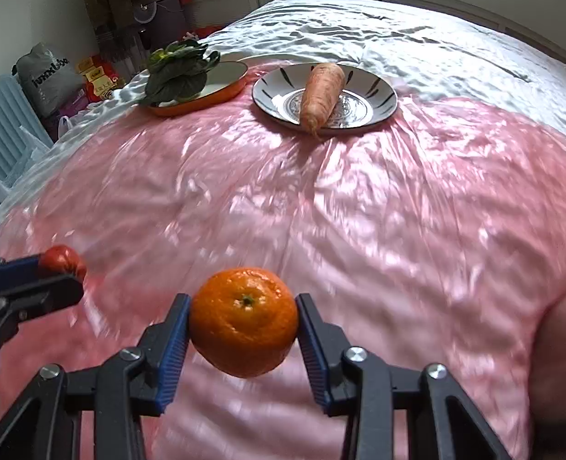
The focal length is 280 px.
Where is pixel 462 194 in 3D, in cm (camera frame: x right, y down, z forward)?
(16.6, -3.2, 22.0)

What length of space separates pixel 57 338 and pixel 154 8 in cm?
199.5

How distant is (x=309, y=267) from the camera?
193 mm

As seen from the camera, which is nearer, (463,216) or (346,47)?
(463,216)

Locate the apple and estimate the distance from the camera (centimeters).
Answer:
(64, 261), 12.0 centimeters

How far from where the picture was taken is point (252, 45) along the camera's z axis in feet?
1.529

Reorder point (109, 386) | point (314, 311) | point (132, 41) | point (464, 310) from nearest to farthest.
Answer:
1. point (109, 386)
2. point (314, 311)
3. point (464, 310)
4. point (132, 41)

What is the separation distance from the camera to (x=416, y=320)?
0.539 feet

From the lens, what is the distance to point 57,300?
4.33 inches

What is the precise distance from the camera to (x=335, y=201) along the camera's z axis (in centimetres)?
22.6

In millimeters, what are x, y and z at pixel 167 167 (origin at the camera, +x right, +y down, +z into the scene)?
(-116, -64, 263)

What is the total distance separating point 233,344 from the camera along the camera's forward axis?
0.091 meters

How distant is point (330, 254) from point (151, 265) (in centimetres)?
13.8

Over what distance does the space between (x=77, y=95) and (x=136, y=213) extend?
4.865 feet

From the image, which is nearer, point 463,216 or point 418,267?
point 418,267

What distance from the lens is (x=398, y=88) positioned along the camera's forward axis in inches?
13.53

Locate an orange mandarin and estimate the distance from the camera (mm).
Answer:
[244,321], 93 mm

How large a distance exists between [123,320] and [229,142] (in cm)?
20.2

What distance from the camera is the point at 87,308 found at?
0.583 ft
